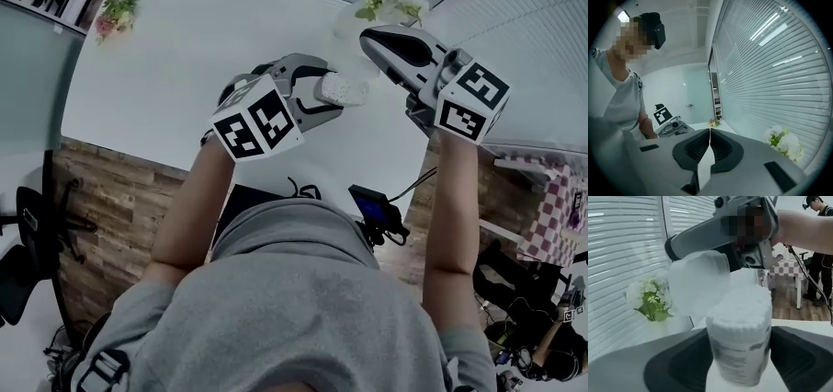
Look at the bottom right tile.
The camera depth at the spot at pixel (739,228) is 10.5 cm.
Between the spot at pixel (780,202) and the spot at pixel (733,224), the more distant from the lens is the spot at pixel (780,202).
The range from the camera to the spot at pixel (707,223) is 9.4 cm.
The camera sees the spot at pixel (653,288) at a depth of 25.2 cm.
The spot at pixel (695,211) has a depth from the camera of 53.7 cm.
Looking through the camera, the spot at pixel (815,318) is about 123.5 cm away.
